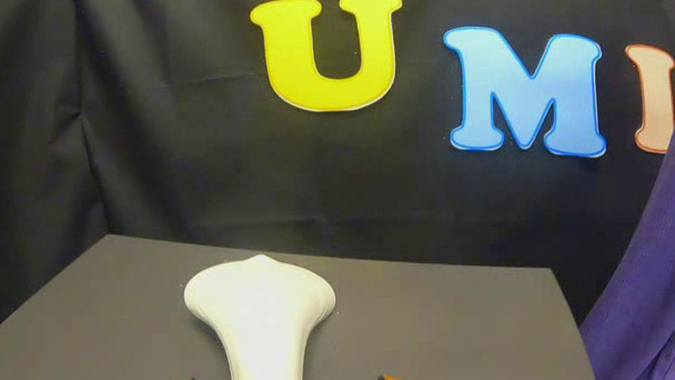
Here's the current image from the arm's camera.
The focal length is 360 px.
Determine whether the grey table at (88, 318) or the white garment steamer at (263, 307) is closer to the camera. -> white garment steamer
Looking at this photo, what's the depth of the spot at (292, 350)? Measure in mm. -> 206
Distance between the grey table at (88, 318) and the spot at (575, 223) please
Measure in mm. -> 900
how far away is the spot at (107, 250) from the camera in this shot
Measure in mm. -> 424
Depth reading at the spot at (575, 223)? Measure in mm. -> 696
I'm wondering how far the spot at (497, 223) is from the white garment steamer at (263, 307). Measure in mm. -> 640
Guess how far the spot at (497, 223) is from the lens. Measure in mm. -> 734
